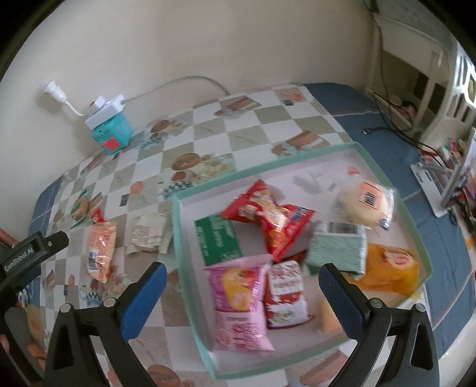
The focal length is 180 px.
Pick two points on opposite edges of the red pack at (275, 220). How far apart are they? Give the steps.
Actual size ≈ 7.8 cm
Edges: (243, 193), (295, 237)
Size in pixels = √((295 - 243)² + (237 - 193)²) = 68 px
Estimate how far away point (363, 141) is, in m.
0.273
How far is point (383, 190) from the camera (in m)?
0.168
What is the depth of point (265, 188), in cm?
20.9
